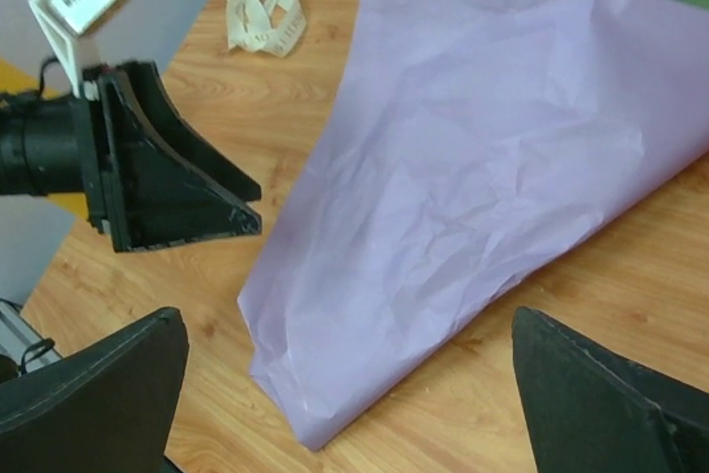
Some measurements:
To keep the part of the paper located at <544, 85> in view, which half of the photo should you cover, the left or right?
left
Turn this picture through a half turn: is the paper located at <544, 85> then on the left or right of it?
left
